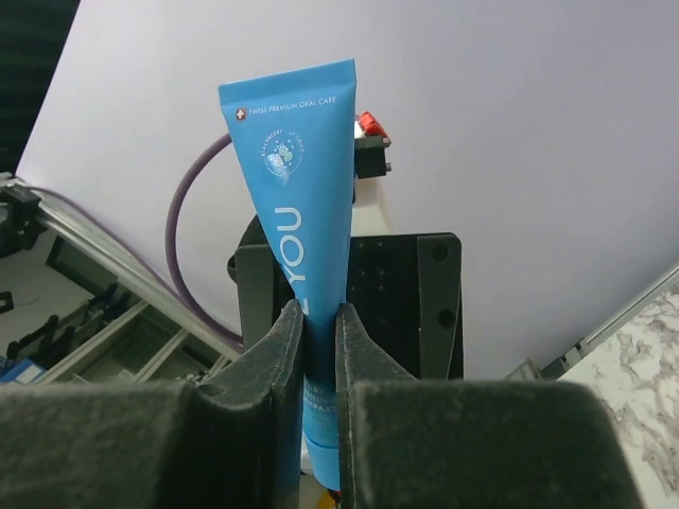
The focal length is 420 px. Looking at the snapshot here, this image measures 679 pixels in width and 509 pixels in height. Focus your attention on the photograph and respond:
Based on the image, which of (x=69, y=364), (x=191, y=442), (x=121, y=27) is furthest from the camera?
(x=69, y=364)

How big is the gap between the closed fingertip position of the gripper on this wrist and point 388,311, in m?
0.073

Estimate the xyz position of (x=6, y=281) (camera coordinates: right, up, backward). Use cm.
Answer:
(-201.5, -14.4, -246.3)

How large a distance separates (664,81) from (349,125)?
1.965 feet

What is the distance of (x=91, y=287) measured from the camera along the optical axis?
2.749m

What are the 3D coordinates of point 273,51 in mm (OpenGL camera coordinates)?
(-95, 283, -567)

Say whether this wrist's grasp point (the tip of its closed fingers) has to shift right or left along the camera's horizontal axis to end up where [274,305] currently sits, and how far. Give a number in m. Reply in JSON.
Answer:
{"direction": "left", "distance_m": 0.028}

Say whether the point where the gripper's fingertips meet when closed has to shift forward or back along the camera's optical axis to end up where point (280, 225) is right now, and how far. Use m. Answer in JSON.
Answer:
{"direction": "back", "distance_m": 0.027}

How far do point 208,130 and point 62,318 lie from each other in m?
2.317

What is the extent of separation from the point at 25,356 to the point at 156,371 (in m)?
0.658

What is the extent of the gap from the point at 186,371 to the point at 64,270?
107.6 centimetres

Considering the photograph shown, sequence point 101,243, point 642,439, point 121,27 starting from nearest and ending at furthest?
point 642,439 < point 121,27 < point 101,243

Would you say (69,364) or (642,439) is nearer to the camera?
(642,439)

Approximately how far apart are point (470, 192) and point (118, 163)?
0.563 m

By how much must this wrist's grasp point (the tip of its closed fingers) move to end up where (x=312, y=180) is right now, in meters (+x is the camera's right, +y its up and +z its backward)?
(-0.003, 0.041, 0.032)

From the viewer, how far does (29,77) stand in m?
1.769

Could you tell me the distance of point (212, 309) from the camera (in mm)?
753

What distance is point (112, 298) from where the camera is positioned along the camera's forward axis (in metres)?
2.711

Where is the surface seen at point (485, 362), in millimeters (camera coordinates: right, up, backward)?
(249, -183, -723)

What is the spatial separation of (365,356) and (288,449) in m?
0.025

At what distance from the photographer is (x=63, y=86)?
645mm

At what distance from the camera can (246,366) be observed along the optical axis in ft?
0.293

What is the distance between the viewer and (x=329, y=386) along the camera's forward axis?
0.134 meters

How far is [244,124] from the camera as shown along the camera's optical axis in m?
0.121

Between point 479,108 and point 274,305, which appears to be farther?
point 479,108

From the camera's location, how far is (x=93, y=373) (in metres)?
2.332

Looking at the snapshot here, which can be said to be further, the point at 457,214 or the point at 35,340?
the point at 35,340
